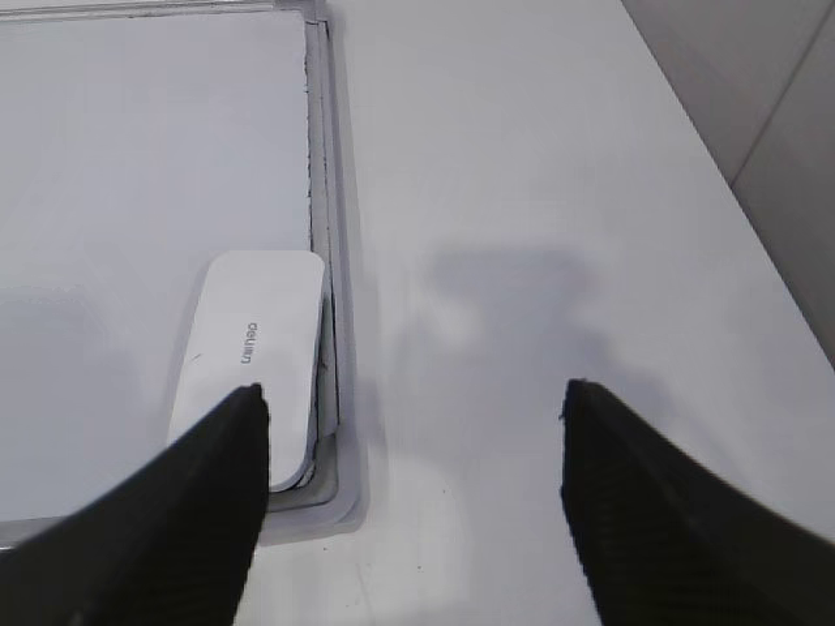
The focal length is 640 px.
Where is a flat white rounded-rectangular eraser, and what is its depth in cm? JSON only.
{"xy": [253, 359], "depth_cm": 31.7}
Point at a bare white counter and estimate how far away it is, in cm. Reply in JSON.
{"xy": [522, 194], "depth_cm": 43.8}
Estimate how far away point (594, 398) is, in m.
0.108
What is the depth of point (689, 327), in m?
0.376
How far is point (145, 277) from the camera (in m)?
0.376
